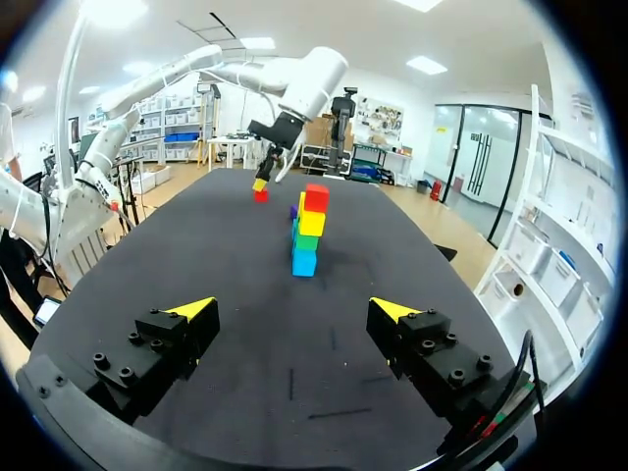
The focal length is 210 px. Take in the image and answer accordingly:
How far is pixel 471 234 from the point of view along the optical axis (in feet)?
8.404

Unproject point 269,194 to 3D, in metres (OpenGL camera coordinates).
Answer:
(-0.086, 0.094, -0.570)

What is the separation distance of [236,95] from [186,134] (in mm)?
1384

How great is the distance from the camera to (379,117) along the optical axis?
3999mm

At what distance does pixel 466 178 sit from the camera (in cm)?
315.8

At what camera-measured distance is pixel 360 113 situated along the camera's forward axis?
13.031 ft

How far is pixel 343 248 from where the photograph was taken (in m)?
0.375

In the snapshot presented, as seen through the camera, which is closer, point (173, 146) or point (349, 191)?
point (349, 191)

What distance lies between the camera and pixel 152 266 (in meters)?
0.256

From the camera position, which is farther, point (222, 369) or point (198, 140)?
point (198, 140)

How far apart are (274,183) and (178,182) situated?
2972mm

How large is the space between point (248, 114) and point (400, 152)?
3551mm

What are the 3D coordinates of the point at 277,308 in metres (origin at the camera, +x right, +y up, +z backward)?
(-0.028, -0.097, -0.237)

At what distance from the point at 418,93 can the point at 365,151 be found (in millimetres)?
2218

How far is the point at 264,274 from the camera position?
0.289 m

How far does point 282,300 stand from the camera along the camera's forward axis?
9.83 inches

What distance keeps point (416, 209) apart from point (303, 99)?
130.99 inches

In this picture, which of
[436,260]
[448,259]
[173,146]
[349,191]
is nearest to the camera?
[436,260]

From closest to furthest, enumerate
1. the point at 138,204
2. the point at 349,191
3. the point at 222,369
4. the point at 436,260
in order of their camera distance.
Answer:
the point at 222,369, the point at 436,260, the point at 349,191, the point at 138,204

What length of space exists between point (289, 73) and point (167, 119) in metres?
4.880

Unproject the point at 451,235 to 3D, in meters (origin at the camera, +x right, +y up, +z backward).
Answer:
(2.152, -0.110, -2.377)

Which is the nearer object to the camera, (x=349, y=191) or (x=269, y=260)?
(x=269, y=260)

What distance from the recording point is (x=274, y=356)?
17.9 centimetres
